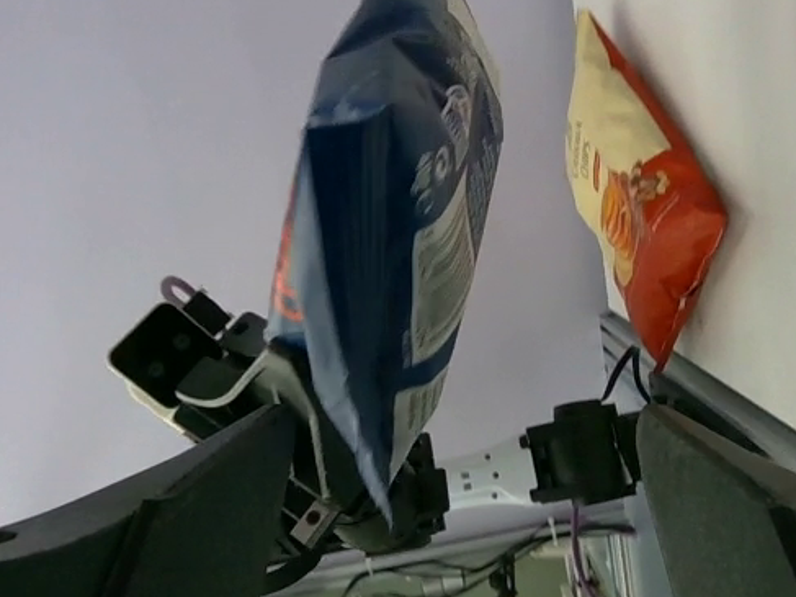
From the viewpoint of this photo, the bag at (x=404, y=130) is 10.8 centimeters away.
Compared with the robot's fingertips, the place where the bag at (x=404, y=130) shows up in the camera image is higher.
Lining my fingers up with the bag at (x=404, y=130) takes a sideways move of 0.9 centimeters left.
